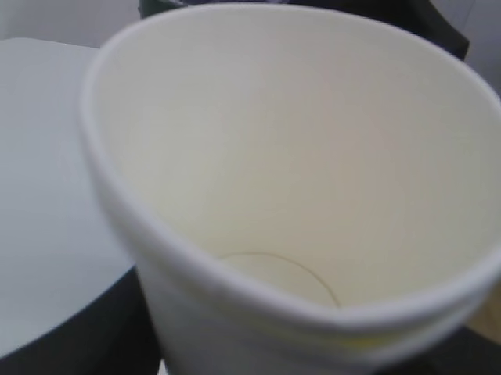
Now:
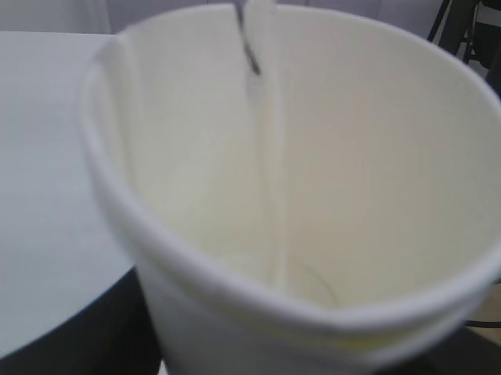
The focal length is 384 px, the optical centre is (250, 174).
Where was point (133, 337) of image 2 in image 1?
on the gripper
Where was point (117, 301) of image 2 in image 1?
on the gripper
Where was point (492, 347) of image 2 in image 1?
on the gripper
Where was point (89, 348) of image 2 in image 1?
on the gripper
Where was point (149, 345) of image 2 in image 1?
on the gripper
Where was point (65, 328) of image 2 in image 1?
on the gripper
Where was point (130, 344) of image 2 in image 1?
on the gripper
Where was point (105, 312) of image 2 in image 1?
on the gripper
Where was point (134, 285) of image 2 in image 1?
on the gripper
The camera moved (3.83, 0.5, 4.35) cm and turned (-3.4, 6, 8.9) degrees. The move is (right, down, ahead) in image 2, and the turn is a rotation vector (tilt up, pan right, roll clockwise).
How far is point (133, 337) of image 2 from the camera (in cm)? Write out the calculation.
Match in image 1: it moves with the camera, so can't triangulate
Depth ≈ 7.6 cm
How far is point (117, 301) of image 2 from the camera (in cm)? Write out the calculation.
Match in image 1: it moves with the camera, so can't triangulate
Depth ≈ 8.6 cm
